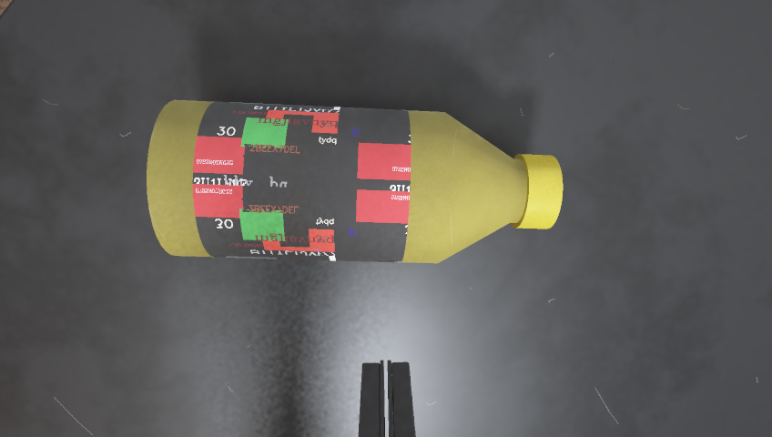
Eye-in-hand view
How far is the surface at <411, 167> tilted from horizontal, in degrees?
24
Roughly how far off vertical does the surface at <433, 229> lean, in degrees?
73
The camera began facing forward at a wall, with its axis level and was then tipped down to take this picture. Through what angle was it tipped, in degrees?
75
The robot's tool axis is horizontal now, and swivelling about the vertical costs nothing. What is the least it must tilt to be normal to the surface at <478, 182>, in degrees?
55
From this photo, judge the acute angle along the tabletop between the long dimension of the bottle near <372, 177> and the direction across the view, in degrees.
3
